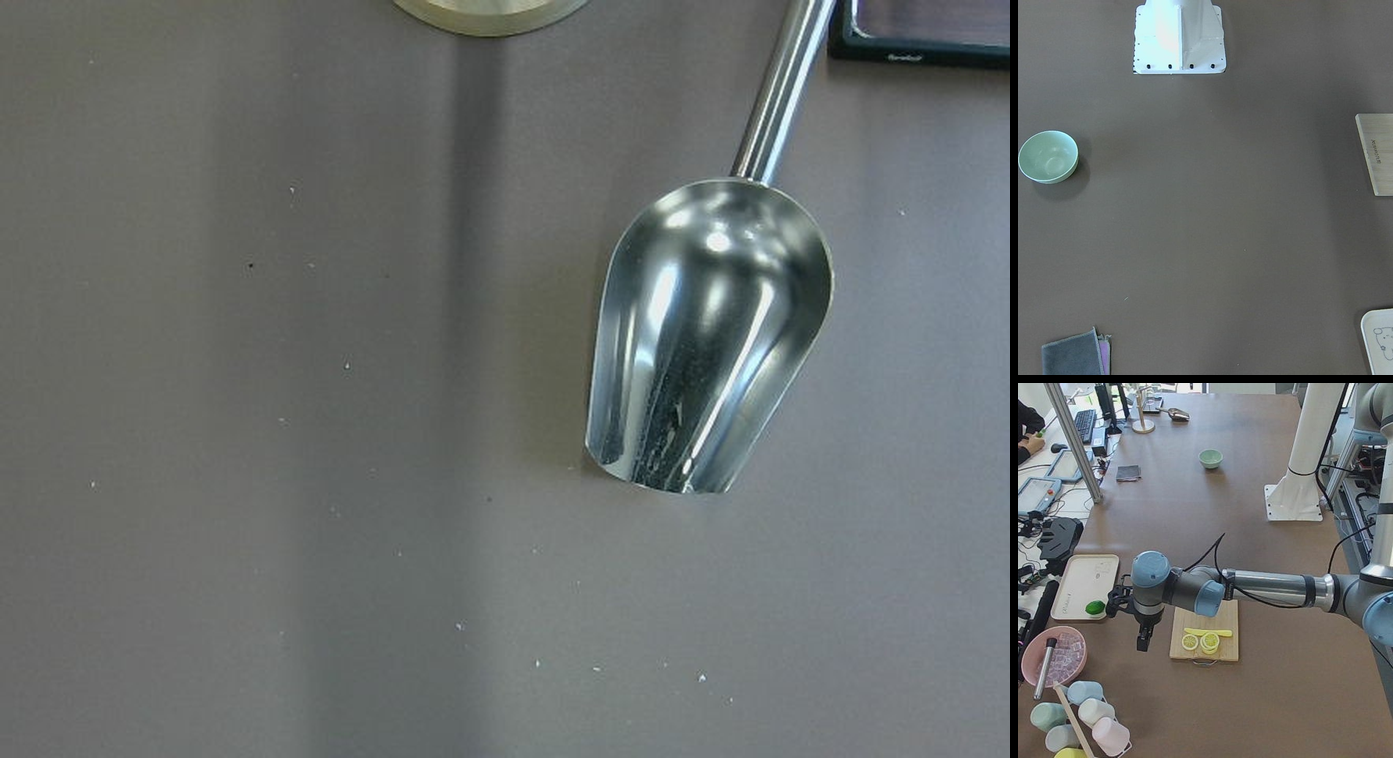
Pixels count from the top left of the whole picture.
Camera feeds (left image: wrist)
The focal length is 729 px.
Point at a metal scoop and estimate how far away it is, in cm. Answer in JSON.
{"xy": [710, 355], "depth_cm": 33.3}
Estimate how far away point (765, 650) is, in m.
0.355
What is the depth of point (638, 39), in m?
0.360
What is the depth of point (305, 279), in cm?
36.6
